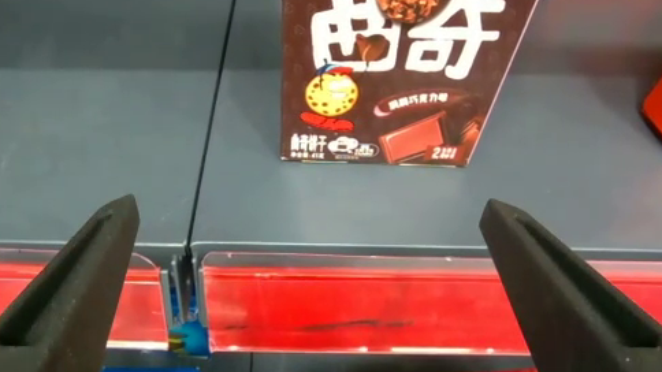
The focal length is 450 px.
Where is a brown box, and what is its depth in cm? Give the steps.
Position in the image: (400, 45)
Edges: (283, 69), (505, 73)
Span in pixels = √((505 - 283)² + (73 - 69)²) = 222 px
True span ≈ 10.6 cm
Distance = focal length × true span / span in pixels = 450 × 10.6 / 222 = 21.5 cm
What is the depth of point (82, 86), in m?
0.279
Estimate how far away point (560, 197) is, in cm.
23.4
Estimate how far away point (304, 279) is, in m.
0.214
